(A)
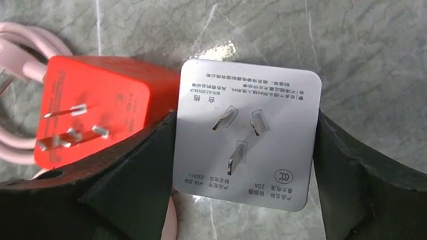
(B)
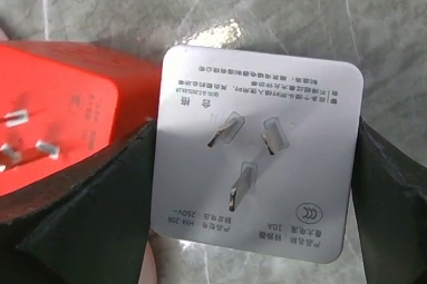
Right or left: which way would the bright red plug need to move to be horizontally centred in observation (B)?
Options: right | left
right
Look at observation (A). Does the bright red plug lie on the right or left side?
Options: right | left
left
